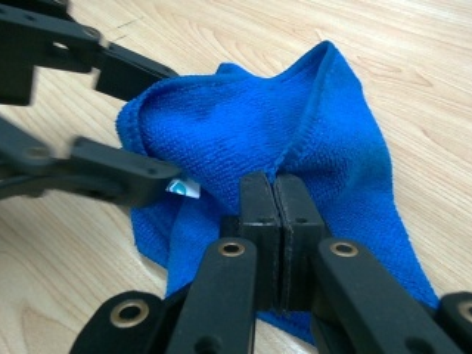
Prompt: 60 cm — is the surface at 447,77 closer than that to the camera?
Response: yep

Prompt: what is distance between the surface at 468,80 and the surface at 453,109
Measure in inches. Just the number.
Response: 1.6

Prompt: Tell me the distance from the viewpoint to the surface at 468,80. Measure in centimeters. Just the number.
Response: 23.5

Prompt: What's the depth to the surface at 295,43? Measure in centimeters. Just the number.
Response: 28.0

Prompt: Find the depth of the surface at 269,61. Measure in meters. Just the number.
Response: 0.265

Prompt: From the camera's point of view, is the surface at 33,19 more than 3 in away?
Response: yep

